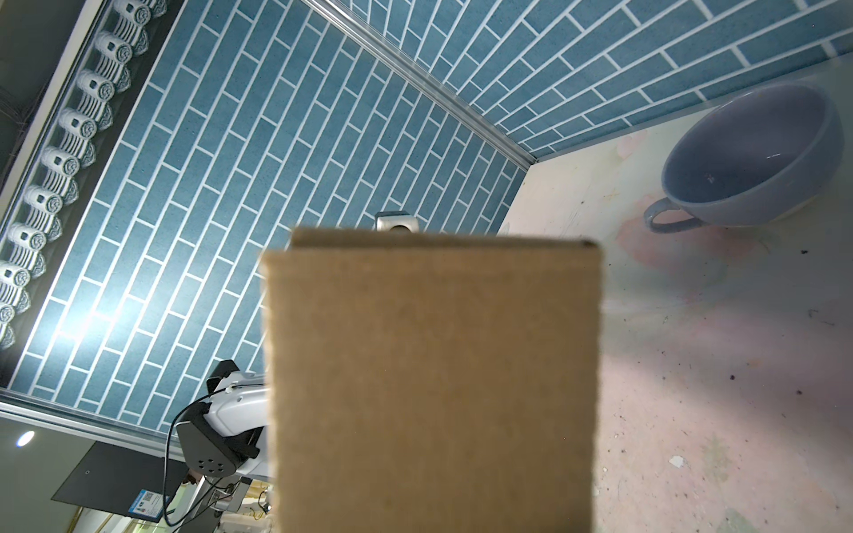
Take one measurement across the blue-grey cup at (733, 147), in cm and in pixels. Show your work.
Actual size ≈ 12.3 cm
Opposite edges: (719, 106), (761, 224)
Size in the image = sqrt((761 - 719)^2 + (224 - 106)^2) = 125 px
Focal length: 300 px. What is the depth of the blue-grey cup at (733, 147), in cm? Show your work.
Depth = focal length * actual size / size in the image = 300 * 12.3 / 125 = 29.5 cm
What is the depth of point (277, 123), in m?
0.688
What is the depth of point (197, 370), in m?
0.718
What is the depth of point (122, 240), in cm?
64.1
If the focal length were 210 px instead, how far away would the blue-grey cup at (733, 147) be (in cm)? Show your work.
Depth = focal length * actual size / size in the image = 210 * 12.3 / 125 = 20.7 cm
